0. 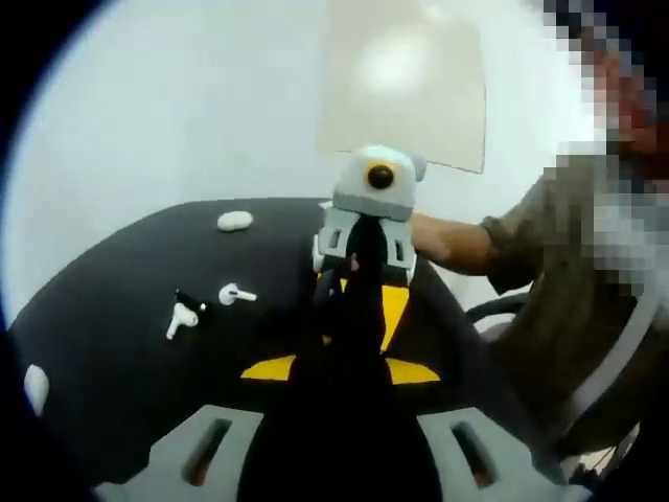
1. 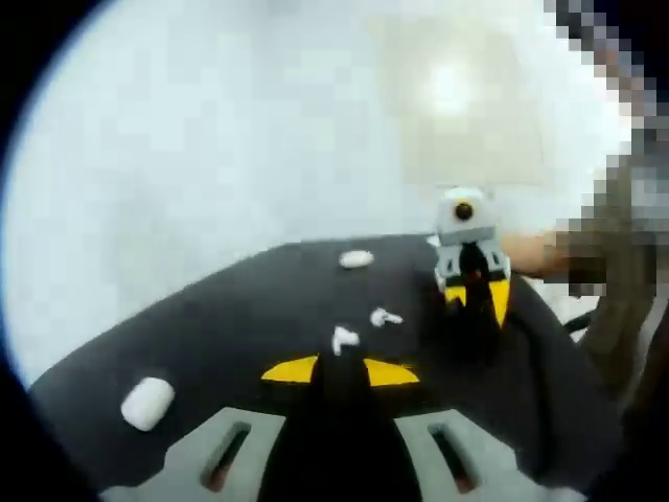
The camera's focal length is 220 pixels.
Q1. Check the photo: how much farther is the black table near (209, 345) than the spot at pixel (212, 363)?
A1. 31 mm

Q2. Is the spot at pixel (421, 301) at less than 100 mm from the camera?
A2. No

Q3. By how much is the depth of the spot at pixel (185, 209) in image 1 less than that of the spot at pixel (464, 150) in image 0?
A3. 180 mm

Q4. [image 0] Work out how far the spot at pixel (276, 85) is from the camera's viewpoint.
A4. 486 mm

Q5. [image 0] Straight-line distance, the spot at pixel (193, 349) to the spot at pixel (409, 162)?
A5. 223 mm

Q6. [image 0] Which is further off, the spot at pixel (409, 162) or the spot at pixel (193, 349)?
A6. The spot at pixel (409, 162)

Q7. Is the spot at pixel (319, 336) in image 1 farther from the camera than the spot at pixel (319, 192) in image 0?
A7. No

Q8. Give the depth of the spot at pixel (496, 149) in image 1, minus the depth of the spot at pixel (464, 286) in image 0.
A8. -295 mm

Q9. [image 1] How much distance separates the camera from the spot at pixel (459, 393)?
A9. 117 mm

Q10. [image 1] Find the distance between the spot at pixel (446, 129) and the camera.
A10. 558 mm

